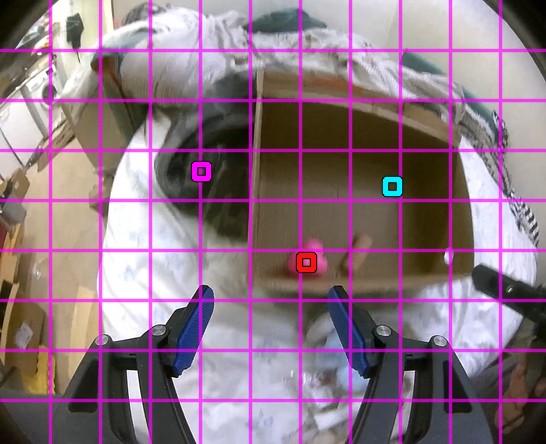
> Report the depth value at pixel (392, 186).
28.6 cm
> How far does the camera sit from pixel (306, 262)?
22.2 cm
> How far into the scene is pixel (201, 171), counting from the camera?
25.1 cm
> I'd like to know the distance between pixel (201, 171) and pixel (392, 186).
28.1 cm
